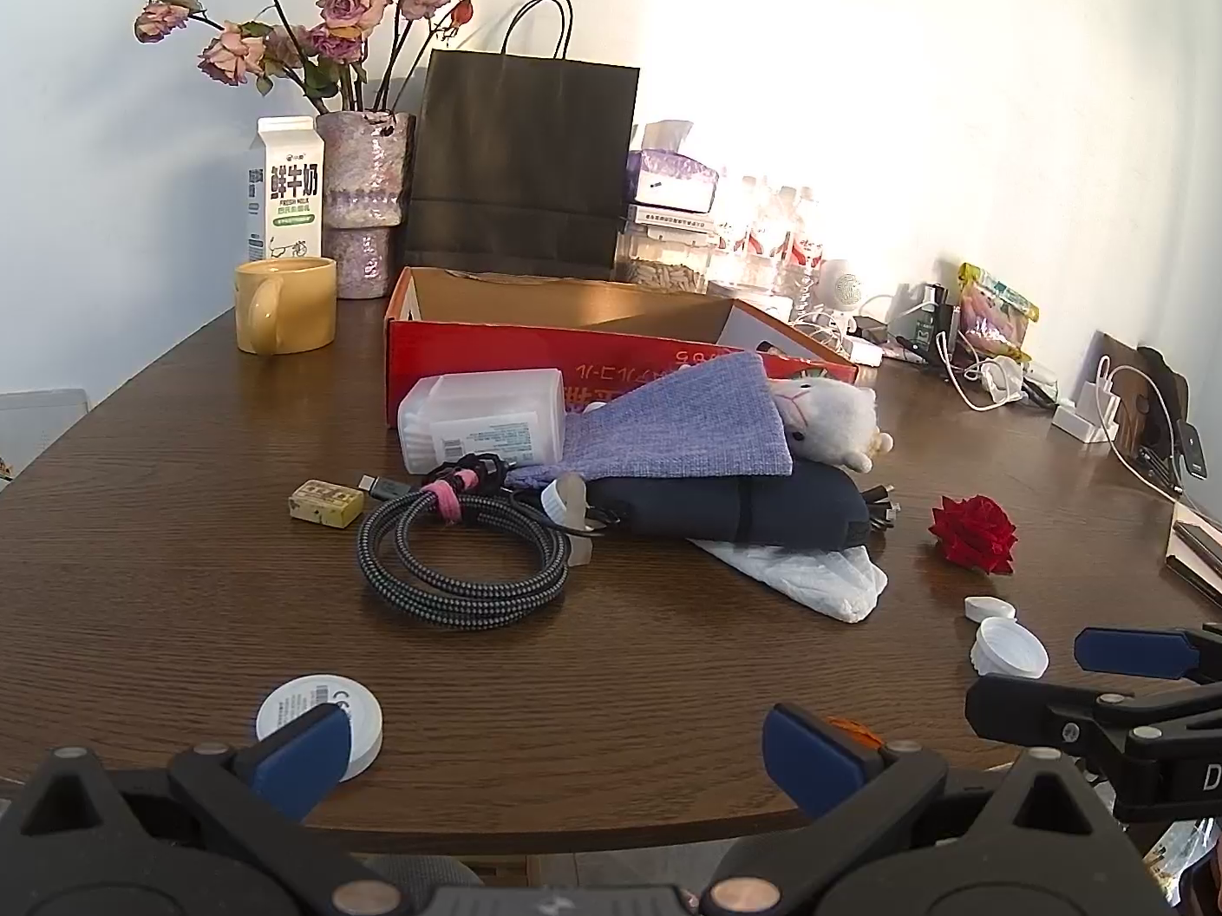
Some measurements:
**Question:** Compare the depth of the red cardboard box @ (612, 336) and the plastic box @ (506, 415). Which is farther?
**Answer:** The red cardboard box.

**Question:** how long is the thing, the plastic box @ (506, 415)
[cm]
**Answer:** 8.6 centimetres.

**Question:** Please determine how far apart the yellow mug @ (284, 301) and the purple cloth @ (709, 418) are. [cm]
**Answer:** 37.9 centimetres.

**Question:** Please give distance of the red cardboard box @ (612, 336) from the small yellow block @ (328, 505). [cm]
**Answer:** 20.6 centimetres.

